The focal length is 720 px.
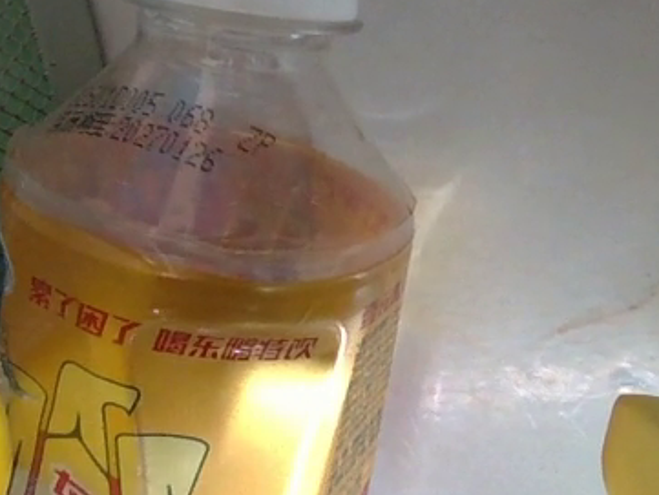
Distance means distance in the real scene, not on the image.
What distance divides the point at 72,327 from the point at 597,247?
79mm

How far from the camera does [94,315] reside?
7.9 cm

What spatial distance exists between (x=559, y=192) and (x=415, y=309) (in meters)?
0.033

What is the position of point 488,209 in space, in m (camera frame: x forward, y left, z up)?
(0.119, -0.026, 0.006)

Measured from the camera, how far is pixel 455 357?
0.428ft

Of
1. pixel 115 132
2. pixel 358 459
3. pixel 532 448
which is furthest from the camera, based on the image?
pixel 532 448

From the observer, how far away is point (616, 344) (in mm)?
119

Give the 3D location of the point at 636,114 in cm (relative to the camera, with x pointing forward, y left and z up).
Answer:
(10.6, -4.5, 2.0)

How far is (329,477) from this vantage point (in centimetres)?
9.5

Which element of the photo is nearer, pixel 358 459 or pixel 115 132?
pixel 115 132

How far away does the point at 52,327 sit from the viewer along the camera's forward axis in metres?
0.082

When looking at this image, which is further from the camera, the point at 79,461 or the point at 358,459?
the point at 358,459

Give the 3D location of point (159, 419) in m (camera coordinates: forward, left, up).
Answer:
(0.082, 0.019, -0.019)

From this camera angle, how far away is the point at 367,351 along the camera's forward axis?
0.095 metres

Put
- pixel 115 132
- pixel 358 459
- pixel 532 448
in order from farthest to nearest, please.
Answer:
pixel 532 448, pixel 358 459, pixel 115 132

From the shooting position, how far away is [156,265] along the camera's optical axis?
0.251 feet

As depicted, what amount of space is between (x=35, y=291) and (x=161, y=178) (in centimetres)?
1.9

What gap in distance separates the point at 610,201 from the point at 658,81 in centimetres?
1.9

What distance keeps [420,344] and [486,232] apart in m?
0.025

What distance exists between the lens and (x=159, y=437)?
8.2cm

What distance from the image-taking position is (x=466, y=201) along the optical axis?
0.120 metres
